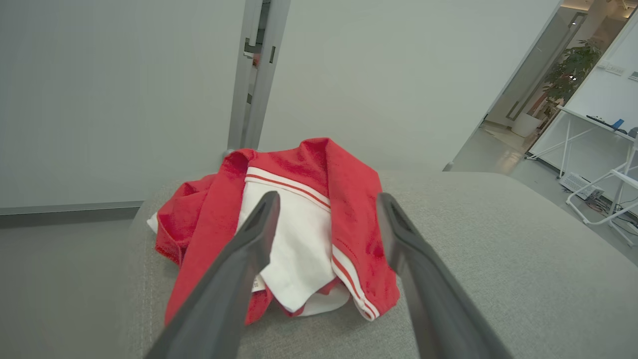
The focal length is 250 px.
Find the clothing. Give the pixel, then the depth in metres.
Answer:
[349,210], 0.218 metres

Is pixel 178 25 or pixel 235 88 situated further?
pixel 235 88

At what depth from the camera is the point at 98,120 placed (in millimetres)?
470

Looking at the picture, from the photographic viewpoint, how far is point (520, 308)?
0.295 meters

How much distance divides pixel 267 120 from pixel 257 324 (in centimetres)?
51.7

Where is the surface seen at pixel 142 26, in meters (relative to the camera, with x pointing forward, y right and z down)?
(0.414, -0.309, -0.267)

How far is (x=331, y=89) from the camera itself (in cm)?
65.0

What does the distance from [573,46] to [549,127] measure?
1.428m

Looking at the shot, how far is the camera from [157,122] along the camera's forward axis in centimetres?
52.1

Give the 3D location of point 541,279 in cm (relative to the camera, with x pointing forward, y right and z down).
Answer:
(36.0, 33.9, 15.4)

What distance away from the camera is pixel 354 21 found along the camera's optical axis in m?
0.564

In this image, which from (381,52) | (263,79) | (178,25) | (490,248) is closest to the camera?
(490,248)

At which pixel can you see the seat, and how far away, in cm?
(499, 259), 36.6 cm

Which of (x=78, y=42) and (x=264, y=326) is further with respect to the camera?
(x=78, y=42)

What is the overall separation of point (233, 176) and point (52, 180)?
0.542m

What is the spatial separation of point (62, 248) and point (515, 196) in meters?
1.076

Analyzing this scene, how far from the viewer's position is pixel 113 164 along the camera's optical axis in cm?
53.2

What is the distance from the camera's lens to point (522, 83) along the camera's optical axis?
3599mm

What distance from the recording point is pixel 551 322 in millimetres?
295
